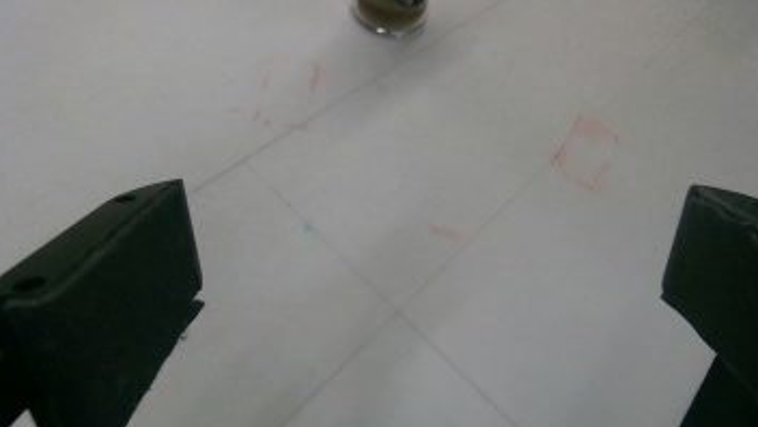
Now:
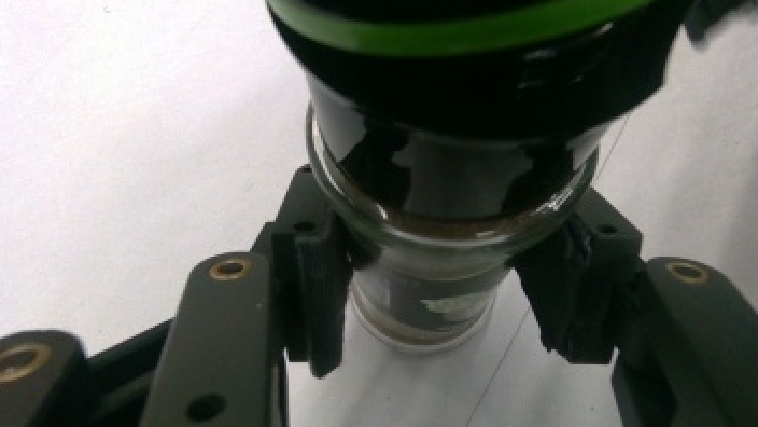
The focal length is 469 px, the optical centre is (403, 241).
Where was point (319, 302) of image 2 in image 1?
out of view
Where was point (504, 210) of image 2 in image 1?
out of view
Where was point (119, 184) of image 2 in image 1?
out of view
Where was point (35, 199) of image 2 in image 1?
out of view
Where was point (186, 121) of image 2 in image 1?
out of view
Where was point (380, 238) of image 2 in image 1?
out of view
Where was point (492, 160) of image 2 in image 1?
out of view
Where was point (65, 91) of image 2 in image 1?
out of view
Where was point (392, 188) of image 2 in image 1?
out of view
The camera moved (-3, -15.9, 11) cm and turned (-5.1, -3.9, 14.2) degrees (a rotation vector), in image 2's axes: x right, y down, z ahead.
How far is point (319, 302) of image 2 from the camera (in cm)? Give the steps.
Match in image 1: out of view, so can't triangulate
Depth by eye ≈ 6.5 cm
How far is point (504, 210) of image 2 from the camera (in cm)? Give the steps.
Match in image 1: out of view, so can't triangulate
Depth by eye ≈ 5.3 cm
